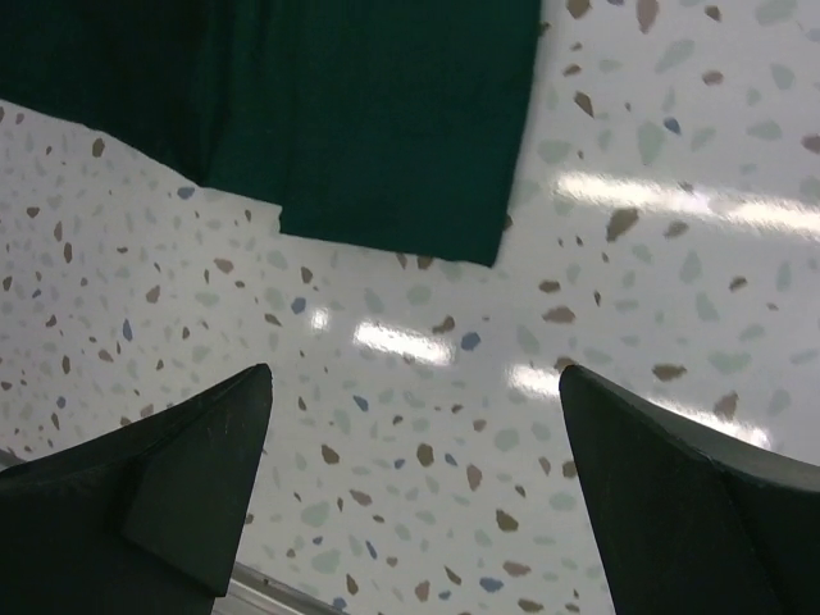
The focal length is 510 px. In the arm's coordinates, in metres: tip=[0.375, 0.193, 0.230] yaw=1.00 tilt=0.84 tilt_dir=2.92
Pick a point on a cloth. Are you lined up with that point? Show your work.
Cloth: at (372, 115)
Going straight down, the gripper lands at: (530, 312)
Error right in the image: about -0.112 m
Error up in the image: about 0.139 m
Image right, in the arm's axes = (cos(yaw), sin(yaw)) = (cos(1.00), sin(1.00)) = (0.540, 0.841)
Image up, in the arm's axes = (-sin(yaw), cos(yaw)) = (-0.841, 0.540)
Move = error right * image right + error up * image up = -0.112 * (0.540, 0.841) + 0.139 * (-0.841, 0.540) = (-0.177, -0.019) m
Target = tip + move = (0.375, 0.193) + (-0.177, -0.019) = (0.198, 0.174) m
Length of the move = sqrt((-0.177)^2 + (-0.019)^2) = 0.178 m
Lined up (within 0.02 m)? 0.178 >= 0.02, so no
